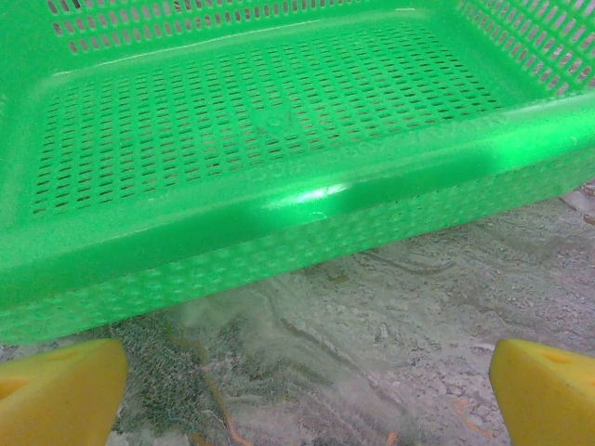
left shift needed to align gripper with the green basket at column 199, row 148? (Y/N)
Answer: Y.
Looking at this photo, what's the depth of the green basket at column 199, row 148, in inches? Roughly is fine. Digits only.
Answer: 8
